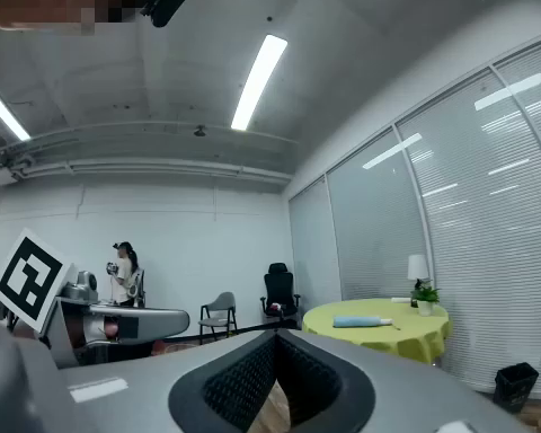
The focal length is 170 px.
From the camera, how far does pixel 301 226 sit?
2.839m

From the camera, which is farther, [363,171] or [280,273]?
[280,273]

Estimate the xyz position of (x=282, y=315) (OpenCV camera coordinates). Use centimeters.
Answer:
(16.9, 144.7, 223.9)

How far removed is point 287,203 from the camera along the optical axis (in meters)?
3.293

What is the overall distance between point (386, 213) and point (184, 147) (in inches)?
129.37

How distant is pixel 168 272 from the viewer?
2384 millimetres

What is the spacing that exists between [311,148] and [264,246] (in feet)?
6.166

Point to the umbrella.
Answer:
(364, 318)

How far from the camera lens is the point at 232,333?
238.7 centimetres

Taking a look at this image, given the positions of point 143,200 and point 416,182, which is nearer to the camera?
point 416,182

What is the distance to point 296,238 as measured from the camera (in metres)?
2.930

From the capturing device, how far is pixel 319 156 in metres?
2.498

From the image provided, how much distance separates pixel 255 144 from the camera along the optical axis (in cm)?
298.0

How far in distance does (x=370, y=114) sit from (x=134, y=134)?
11.658 feet

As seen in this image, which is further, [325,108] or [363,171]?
[325,108]

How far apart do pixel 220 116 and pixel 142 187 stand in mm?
1821

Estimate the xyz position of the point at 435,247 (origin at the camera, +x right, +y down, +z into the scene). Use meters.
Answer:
(1.305, 0.199, 1.002)

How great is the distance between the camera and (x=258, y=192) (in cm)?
338.3
